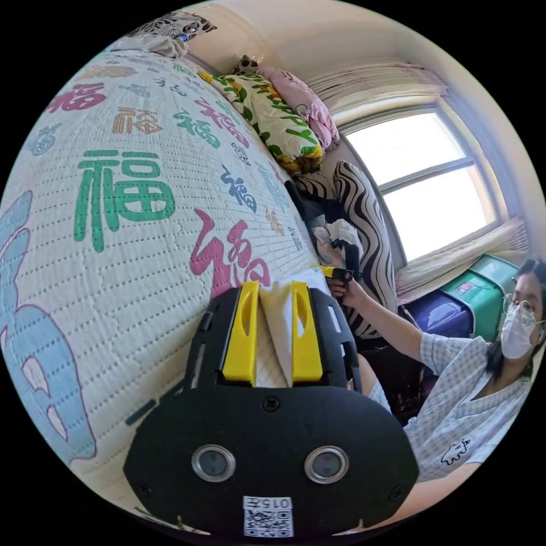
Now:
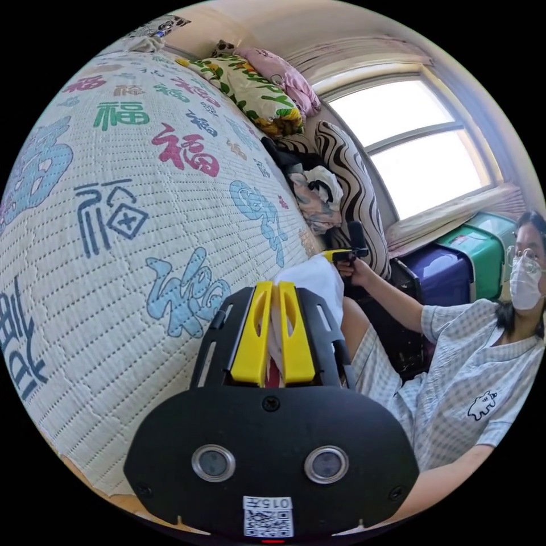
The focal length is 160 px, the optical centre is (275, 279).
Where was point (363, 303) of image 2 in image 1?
[369, 354]
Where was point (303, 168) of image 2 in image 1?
[326, 220]
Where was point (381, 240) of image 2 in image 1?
[392, 296]
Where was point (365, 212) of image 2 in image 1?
[382, 270]
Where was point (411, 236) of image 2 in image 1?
[418, 282]
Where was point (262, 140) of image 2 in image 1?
[286, 184]
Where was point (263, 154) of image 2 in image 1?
[291, 211]
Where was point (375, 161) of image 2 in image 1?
[387, 200]
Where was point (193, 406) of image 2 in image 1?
on the gripper
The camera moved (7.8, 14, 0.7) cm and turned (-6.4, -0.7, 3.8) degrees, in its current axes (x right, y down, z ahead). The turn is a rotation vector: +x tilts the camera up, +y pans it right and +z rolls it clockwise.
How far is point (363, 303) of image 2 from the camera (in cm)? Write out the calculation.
Same point in image 1: (369, 354)
Lens distortion: too large to triangulate
Depth by eye: about 62.8 cm
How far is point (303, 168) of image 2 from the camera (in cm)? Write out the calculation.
Same point in image 1: (326, 220)
Lens distortion: too large to triangulate
Depth by eye: about 57.4 cm
